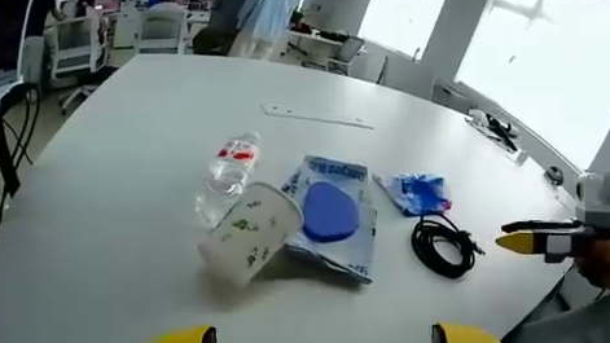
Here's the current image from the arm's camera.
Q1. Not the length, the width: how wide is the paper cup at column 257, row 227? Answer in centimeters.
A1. 5.3cm

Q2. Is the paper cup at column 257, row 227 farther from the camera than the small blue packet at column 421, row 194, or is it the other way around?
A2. The small blue packet

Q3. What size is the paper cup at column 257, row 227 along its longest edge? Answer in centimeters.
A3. 9.3cm

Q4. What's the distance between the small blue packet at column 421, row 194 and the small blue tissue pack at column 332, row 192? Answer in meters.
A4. 0.185m

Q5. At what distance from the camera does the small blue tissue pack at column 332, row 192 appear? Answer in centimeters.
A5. 38.6cm

